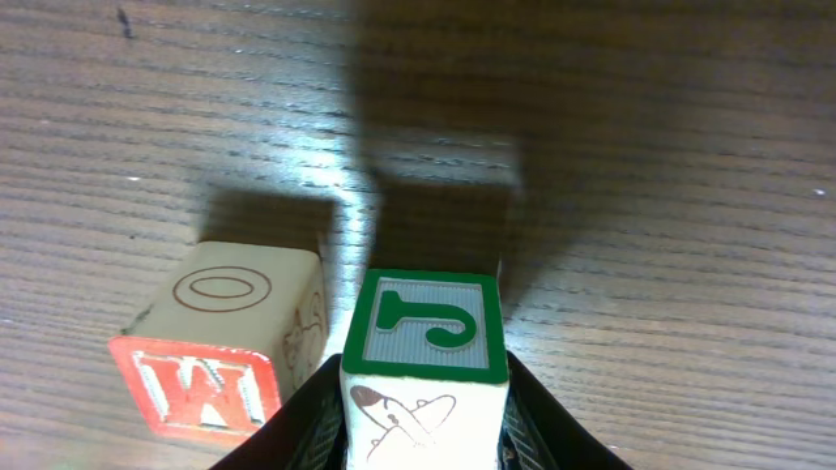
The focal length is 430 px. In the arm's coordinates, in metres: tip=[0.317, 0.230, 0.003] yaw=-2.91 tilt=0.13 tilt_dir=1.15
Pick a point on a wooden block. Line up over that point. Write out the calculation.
Wooden block: at (429, 325)
Spot straight below the gripper: (413, 389)
Offset right in the picture ≈ 0.003 m
Offset up in the picture ≈ 0.023 m
Picture right, in the arm's axes = (cos(yaw), sin(yaw)) = (cos(-2.91), sin(-2.91)) = (-0.973, -0.230)
Picture up, in the arm's axes = (-sin(yaw), cos(yaw)) = (0.230, -0.973)
Move = offset right × picture right + offset up × picture up = 0.003 × (-0.973, -0.230) + 0.023 × (0.230, -0.973) = (0.002, -0.023) m
Goal = tip + move = (0.317, 0.230) + (0.002, -0.023) = (0.319, 0.207) m
Length of the move = √(0.002² + (-0.023)²) = 0.023 m
Lined up before the move (within 0.02 m)? 0.023 ≥ 0.02, so no
